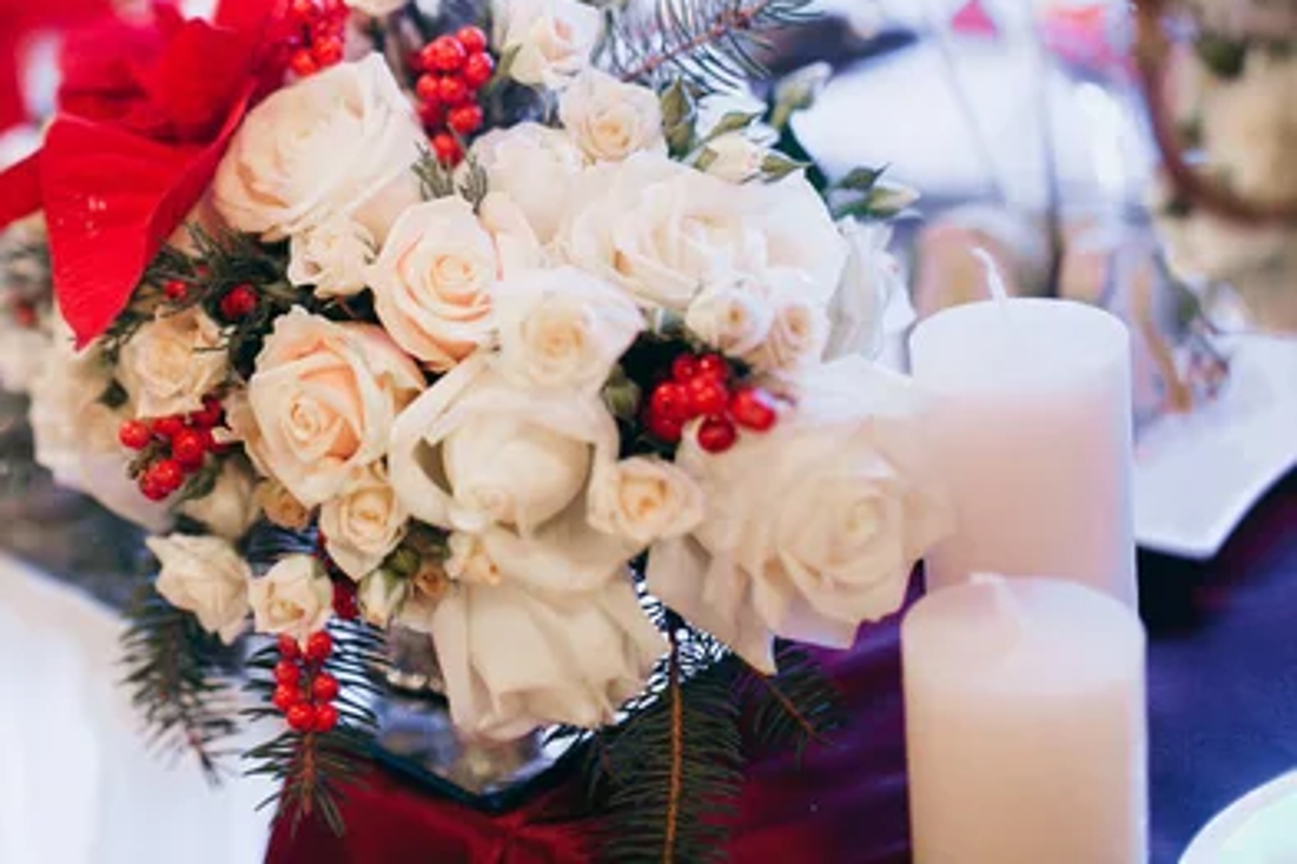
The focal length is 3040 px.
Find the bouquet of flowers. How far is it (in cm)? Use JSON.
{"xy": [468, 355], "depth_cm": 89.4}
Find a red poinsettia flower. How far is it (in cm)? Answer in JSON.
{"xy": [160, 110], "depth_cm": 96.7}
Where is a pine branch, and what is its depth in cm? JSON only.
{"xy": [713, 28], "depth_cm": 94.9}
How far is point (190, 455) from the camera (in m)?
0.948
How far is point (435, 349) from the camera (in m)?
0.894
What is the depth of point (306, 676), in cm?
92.6
